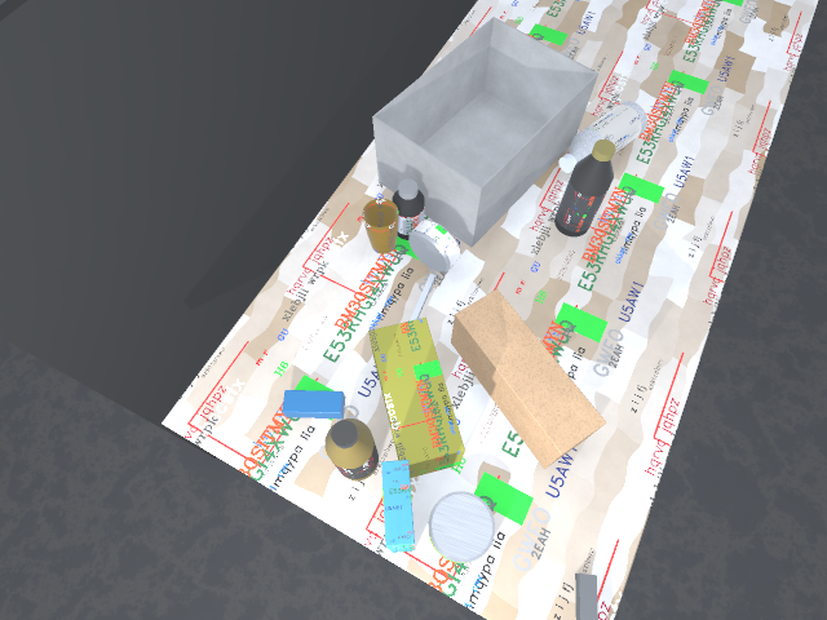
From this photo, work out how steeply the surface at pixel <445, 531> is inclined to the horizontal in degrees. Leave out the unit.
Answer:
0
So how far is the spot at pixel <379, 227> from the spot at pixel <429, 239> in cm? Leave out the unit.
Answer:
7.9
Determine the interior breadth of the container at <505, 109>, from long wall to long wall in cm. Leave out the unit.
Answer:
20.6
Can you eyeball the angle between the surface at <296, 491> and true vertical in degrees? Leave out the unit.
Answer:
90
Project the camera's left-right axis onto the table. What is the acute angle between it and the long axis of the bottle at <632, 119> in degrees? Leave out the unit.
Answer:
39
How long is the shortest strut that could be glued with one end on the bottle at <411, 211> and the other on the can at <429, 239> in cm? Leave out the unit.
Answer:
0.7
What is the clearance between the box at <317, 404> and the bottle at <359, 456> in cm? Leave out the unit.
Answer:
3.2
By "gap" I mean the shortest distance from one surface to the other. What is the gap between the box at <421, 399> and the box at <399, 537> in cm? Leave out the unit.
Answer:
0.7
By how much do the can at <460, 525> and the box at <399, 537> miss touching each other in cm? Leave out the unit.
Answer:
1.9
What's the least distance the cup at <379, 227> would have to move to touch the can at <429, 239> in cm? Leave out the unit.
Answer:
2.0
